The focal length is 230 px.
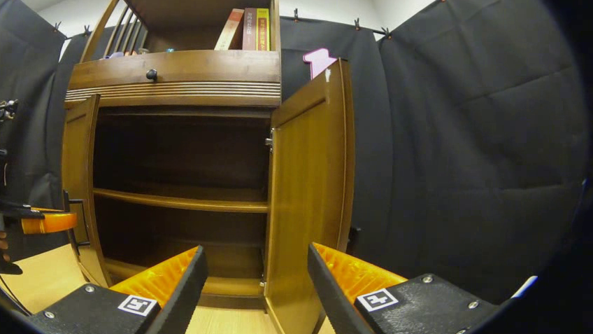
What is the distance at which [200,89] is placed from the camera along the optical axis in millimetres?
412

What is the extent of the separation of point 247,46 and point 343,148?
0.59m

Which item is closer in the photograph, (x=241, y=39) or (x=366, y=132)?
(x=241, y=39)

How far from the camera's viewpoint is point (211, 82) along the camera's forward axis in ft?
1.38

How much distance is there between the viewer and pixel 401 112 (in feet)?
3.51

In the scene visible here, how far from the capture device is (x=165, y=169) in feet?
2.56

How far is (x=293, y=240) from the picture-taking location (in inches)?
12.80

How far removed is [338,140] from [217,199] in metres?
0.45

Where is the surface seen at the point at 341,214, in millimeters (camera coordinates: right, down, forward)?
(41, 48, 195)

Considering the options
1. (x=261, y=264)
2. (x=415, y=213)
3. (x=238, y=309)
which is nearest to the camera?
(x=238, y=309)

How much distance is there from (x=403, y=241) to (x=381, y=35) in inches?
54.38

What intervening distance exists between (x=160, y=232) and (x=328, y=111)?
946 millimetres

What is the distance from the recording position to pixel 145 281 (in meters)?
0.08

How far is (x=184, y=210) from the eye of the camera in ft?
2.75

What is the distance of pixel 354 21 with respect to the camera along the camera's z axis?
1.11 m

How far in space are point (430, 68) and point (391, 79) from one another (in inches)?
11.48

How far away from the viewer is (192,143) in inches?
31.56

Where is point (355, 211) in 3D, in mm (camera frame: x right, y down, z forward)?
(299, 253, 1073)

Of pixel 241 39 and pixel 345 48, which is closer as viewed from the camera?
pixel 241 39

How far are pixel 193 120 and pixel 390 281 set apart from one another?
0.57 meters

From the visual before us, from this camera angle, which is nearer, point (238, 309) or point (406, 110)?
point (238, 309)

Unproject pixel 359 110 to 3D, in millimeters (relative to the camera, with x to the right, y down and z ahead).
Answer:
(325, -310, 1071)

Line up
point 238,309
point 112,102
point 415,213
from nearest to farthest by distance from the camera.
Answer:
point 112,102
point 238,309
point 415,213
